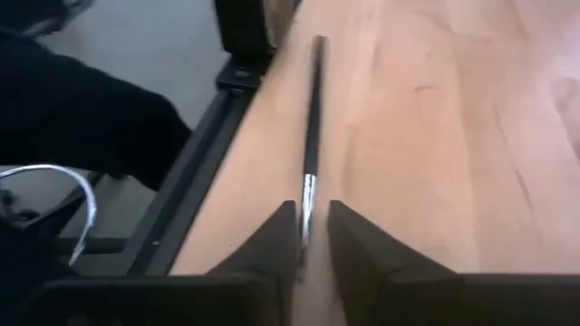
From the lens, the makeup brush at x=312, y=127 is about 0.11m away.
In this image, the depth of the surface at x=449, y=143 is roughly 0.11m.
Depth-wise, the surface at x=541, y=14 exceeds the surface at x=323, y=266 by 0.07m.
